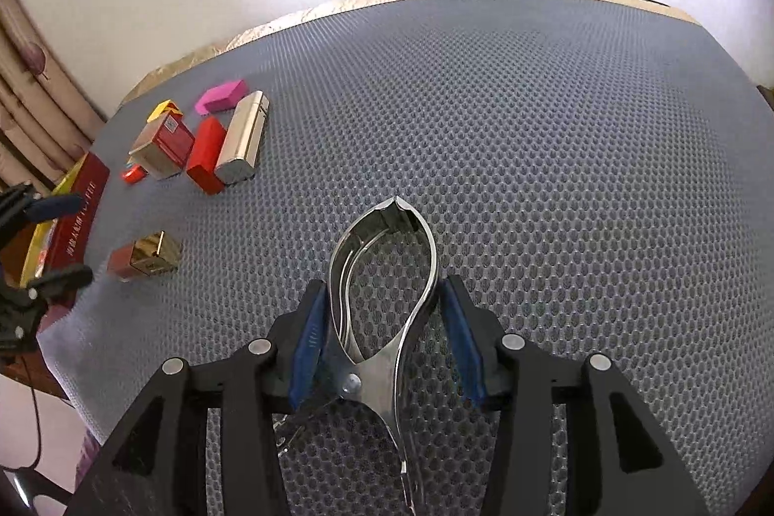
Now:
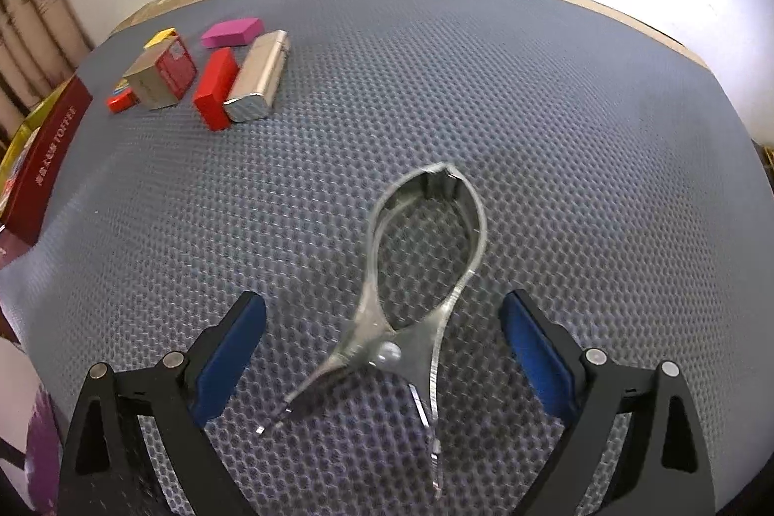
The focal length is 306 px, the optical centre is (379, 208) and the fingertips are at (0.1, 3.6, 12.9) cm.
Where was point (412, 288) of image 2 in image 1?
[380, 321]
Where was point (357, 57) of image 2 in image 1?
[329, 102]
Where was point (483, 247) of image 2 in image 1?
[435, 270]
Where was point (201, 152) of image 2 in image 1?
[202, 215]
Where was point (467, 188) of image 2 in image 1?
[417, 218]
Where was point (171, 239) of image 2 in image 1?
[183, 295]
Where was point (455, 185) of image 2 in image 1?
[409, 217]
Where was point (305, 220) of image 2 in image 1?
[286, 267]
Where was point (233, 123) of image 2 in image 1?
[226, 186]
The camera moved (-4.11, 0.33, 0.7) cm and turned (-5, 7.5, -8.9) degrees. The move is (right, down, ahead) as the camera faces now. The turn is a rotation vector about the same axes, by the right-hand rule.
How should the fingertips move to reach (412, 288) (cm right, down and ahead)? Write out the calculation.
Match in image 1: (380, 321)
Lens distortion: small
Corrected for the turn = (380, 321) rotated by (5, -7.5, 8.9) degrees = (325, 288)
Parallax in x = 325 − 412 = -87 px
Pixels from centre = 325 − 379 = -54 px
Depth = (focal length × move right − pixels from centre × move ahead) ÷ parallax = (306 × (-4.11) − (-54) × 0.7) ÷ (-87) = (-1257.66 − (-37.8)) ÷ (-87) = -1219.86 ÷ (-87) = 14.0 cm
Right of the camera = (x − centre x) × depth ÷ focal length = (412 − 379) × 14.0 ÷ 306 = 1.5 cm
Down from the camera = (y − centre y) × depth ÷ focal length = (288 − 208) × 14.0 ÷ 306 = 3.7 cm
From the fingertips = (right, down, depth) − fingertips = (1.5, 3.7, 14.0) − (0.1, 3.6, 12.9) = (1.4, 0.1, 1.1) cm
Is that point where the fingertips would close? maybe
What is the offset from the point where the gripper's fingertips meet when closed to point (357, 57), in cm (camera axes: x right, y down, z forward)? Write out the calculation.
Match in image 1: (329, 102)
Lens distortion: small
Corrected for the turn = (329, 102) rotated by (5, -7.5, 8.9) degrees = (305, 57)
Parallax in x = 305 − 357 = -52 px
Pixels from centre = 305 − 379 = -74 px
Depth = (focal length × move right − pixels from centre × move ahead) ÷ parallax = (306 × (-4.11) − (-74) × 0.7) ÷ (-52) = (-1257.66 − (-51.8)) ÷ (-52) = -1205.86 ÷ (-52) = 23.2 cm
Right of the camera ≈ -1.9 cm
Down from the camera ≈ -12.5 cm
From the fingertips = (right, down, depth) − fingertips = (-1.9, -12.5, 23.2) − (0.1, 3.6, 12.9) = (-2.0, -16.1, 10.3) cm
Is that point where the fingertips would close? no
